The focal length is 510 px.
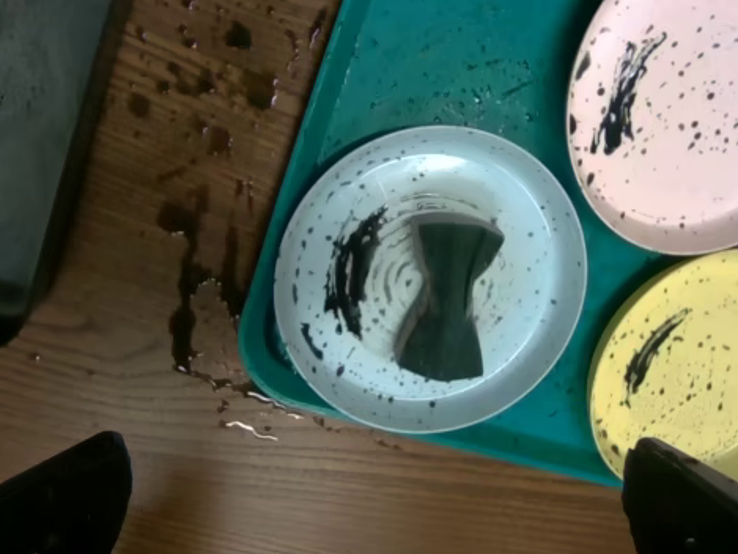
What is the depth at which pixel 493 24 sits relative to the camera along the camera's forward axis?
0.282 metres

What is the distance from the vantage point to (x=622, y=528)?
0.394 meters

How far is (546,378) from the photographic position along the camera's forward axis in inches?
13.62

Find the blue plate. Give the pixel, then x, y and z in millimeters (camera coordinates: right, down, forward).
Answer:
(534, 295), at (105, 12, 325)

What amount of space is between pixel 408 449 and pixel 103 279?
22.0 cm

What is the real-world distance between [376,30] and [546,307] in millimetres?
194

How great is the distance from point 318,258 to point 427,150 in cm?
8.8

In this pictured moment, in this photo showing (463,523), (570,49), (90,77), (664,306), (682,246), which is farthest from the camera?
(463,523)

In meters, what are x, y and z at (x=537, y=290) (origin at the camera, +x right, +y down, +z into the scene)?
(0.107, 0.009, 0.324)

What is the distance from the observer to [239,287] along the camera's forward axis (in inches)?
11.92

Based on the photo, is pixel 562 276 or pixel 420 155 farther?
pixel 562 276

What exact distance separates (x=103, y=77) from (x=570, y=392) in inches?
13.52

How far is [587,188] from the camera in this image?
0.306 metres

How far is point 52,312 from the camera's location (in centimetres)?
29.1

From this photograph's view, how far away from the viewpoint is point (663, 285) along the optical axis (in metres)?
0.333

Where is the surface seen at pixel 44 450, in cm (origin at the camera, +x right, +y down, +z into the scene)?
(-19.8, 10.6, 31.2)

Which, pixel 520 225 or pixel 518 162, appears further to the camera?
pixel 520 225

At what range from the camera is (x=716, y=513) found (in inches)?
2.75
